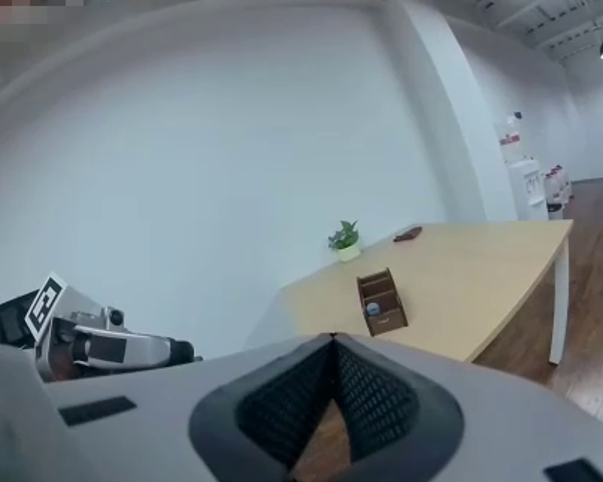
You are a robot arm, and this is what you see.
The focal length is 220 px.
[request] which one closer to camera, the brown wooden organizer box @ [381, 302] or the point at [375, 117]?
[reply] brown wooden organizer box @ [381, 302]
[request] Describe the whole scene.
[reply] A light wood-topped table stands against a plain white wall, holding a leafy green potted plant, a brown compartmented box with a small bluish item in it, and a dark reddish-brown object near the back. A dark gripper fills the bottom of the view, and part of a robotic device with a black-and-white square marker is at the left. In the background on the right, a water dispenser stands in a room with a wood-look floor.
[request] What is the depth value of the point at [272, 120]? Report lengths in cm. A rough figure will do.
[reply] 111
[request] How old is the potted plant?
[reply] The photo can't show how old the plant is.
